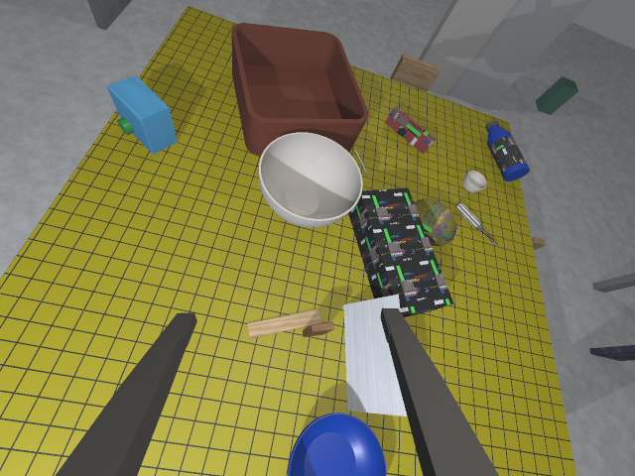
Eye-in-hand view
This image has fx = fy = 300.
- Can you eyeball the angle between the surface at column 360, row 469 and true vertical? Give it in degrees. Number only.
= 58
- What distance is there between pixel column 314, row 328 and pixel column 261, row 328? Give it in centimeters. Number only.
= 9.1
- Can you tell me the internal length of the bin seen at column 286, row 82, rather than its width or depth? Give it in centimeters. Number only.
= 24.5
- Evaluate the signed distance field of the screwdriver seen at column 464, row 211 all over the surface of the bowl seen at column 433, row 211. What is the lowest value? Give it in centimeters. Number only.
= 5.6
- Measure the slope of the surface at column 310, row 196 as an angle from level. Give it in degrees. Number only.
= 1
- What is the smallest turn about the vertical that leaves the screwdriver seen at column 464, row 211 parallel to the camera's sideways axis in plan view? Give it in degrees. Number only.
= 50
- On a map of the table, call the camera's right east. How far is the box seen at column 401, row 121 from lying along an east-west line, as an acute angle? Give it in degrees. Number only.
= 40
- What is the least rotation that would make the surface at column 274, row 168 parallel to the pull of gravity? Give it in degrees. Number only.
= 34
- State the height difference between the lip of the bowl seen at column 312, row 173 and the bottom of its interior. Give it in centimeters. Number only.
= 8.5
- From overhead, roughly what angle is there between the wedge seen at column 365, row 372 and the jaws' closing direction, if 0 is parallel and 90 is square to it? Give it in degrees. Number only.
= 88
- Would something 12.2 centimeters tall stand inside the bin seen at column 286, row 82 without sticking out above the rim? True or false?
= false
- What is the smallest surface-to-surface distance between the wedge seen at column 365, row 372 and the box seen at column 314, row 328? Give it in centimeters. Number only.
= 3.8
